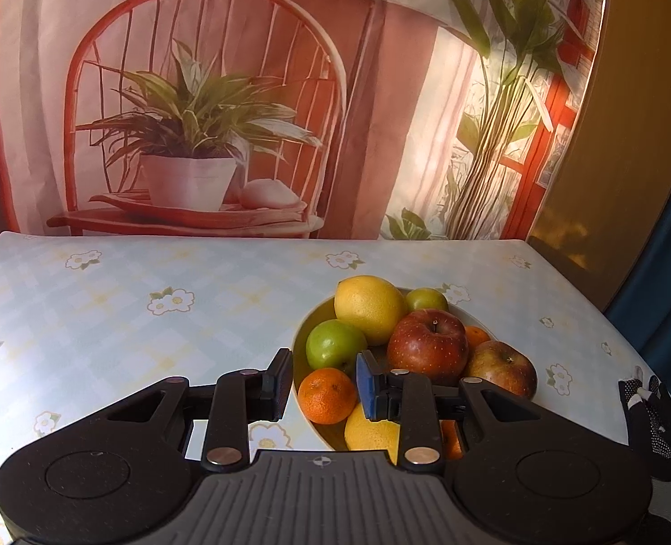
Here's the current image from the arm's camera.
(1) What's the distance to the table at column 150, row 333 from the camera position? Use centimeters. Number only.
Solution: 25.0
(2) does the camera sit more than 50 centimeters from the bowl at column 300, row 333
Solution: No.
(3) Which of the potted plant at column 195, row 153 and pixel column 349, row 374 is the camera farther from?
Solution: potted plant at column 195, row 153
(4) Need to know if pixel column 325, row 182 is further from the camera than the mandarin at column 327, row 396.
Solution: Yes.
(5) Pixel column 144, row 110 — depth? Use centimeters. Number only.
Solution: 35.4
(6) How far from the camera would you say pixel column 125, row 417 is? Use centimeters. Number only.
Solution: 6.8
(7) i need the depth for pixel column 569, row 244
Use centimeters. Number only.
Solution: 65.6
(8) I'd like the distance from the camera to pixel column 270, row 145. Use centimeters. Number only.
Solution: 43.6
